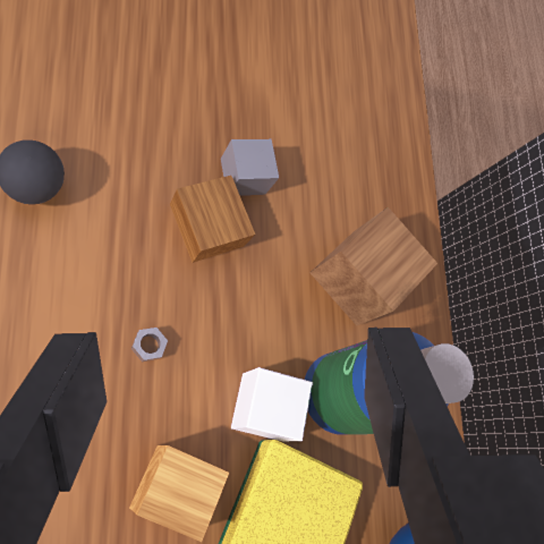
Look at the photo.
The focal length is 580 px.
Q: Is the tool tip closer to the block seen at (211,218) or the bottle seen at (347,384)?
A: bottle
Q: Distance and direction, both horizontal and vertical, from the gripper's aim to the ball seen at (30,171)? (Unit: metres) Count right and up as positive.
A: -0.131, 0.000
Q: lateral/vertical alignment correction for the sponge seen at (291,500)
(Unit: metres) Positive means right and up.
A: 0.025, -0.186
